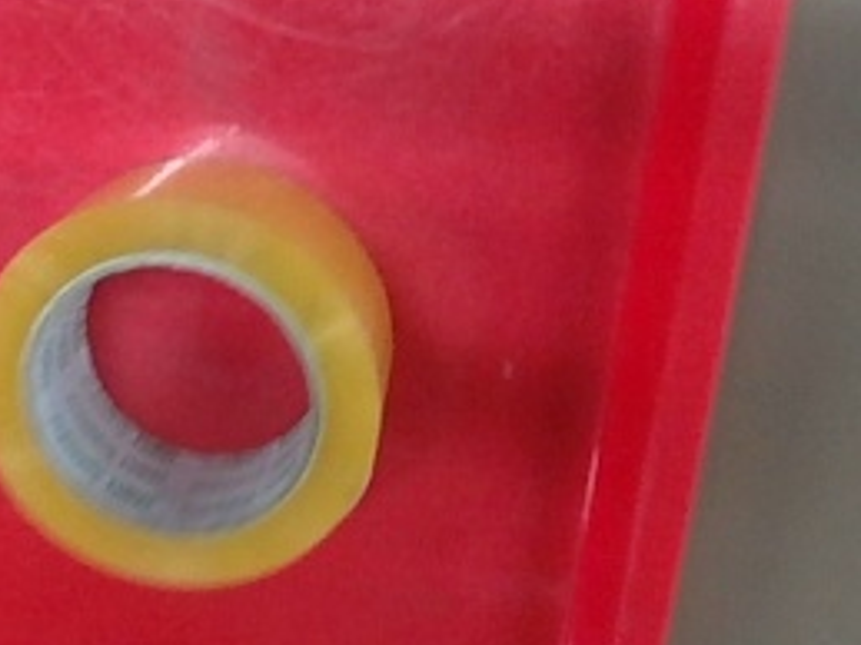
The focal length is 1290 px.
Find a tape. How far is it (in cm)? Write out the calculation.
Location: (157, 510)
Edges: (11, 500), (371, 261)
Span in the image = √((371 - 11)² + (500 - 261)²) = 432 px
Actual span ≈ 12.0 cm
Depth = focal length × actual span / span in the image = 1290 × 12.0 / 432 = 35.8 cm
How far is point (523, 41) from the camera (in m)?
0.344
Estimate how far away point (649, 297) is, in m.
0.353
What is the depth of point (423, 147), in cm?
35.9
